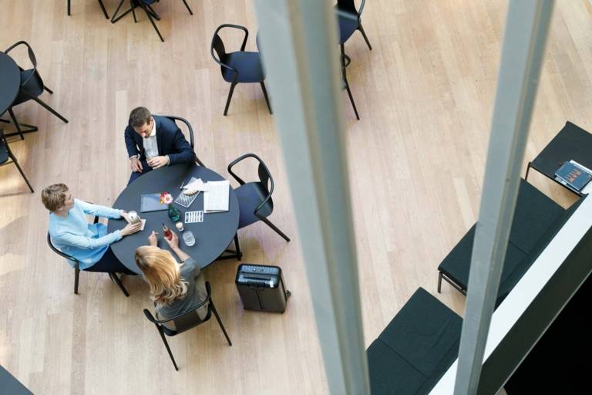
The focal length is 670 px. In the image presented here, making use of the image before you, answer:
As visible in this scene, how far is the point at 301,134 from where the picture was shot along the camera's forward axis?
79 cm

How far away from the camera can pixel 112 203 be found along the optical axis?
20.1 feet

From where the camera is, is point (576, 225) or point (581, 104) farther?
point (581, 104)

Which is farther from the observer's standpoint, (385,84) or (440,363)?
(385,84)

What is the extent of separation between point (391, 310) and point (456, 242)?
32.4 inches

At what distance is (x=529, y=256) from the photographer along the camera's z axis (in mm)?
4758

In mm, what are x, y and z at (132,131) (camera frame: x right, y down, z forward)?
(-1378, -554, 5613)

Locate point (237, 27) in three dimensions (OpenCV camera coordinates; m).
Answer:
(-0.54, -1.57, 6.16)

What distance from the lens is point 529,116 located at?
1.18 metres

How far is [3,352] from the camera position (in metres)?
5.46

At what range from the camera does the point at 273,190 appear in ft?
18.5

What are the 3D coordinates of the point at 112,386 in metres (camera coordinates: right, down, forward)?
(-1.44, 1.48, 5.24)

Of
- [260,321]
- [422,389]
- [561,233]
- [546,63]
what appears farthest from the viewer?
[546,63]

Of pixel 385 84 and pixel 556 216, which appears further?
pixel 385 84

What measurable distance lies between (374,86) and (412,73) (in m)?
0.40

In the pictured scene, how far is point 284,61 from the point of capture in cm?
74

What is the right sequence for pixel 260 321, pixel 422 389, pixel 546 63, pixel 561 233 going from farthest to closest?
pixel 546 63
pixel 260 321
pixel 422 389
pixel 561 233

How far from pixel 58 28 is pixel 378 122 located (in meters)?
3.81

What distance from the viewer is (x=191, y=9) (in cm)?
740

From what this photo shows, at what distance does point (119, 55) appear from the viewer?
23.4 ft

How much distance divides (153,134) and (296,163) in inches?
188

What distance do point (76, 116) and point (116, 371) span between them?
8.97 feet

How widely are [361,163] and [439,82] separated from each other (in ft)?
3.94
